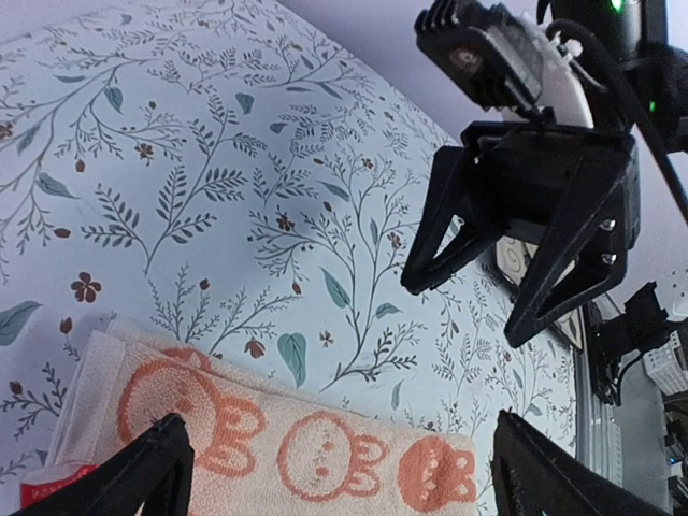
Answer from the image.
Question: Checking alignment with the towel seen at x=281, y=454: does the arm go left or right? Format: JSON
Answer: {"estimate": "left"}

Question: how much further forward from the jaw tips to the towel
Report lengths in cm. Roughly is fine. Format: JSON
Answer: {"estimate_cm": 4}

